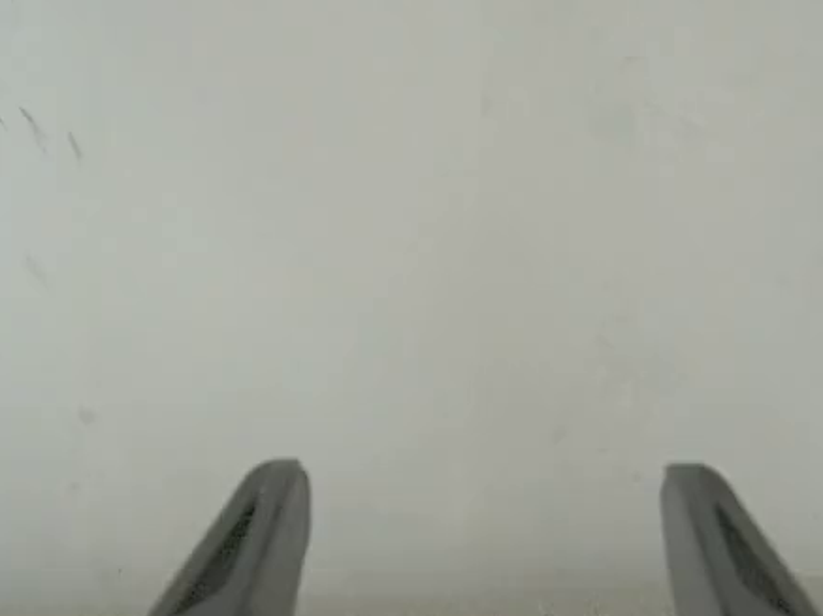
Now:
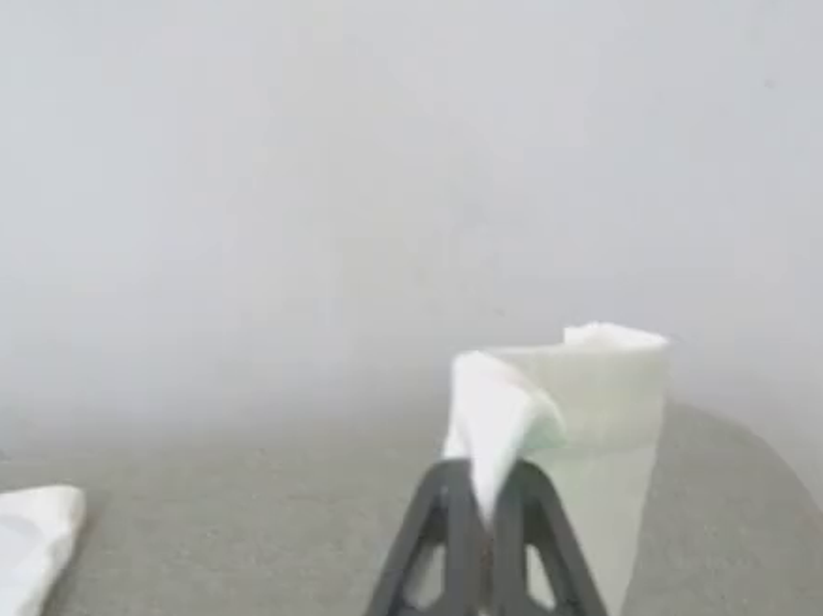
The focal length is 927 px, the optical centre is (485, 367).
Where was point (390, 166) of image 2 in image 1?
[543, 313]
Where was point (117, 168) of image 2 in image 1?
[271, 297]
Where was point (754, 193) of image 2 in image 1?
out of view
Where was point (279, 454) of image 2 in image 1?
[415, 603]
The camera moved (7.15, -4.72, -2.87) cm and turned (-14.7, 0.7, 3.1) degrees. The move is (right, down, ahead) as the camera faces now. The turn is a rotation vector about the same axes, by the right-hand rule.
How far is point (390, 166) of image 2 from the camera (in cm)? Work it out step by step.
Match in image 1: (543, 313)
Lens distortion: small
Without the rotation = (543, 313) rotated by (14.7, -0.7, -3.1) degrees = (524, 62)
Disparity in x = 524 - 390 = 134 px
Pixels from centre = 524 - 485 = 39 px
Depth = (focal length × move right - pixels from centre × move ahead) / disparity = (927 × 7.15 - 39 × (-2.87)) / 134 = (6628.05 - (-111.93)) / 134 = 6739.98 / 134 = 50.3 cm
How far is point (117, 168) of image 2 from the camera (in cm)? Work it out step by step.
Match in image 1: (271, 297)
Lens distortion: small
Without the rotation = (271, 297) rotated by (14.7, -0.7, -3.1) degrees = (237, 60)
Disparity in x = 237 - 117 = 120 px
Pixels from centre = 237 - 485 = -248 px
Depth = (focal length × move right - pixels from centre × move ahead) / disparity = (927 × 7.15 - (-248) × (-2.87)) / 120 = (6628.05 - 711.76) / 120 = 5916.29 / 120 = 49.3 cm
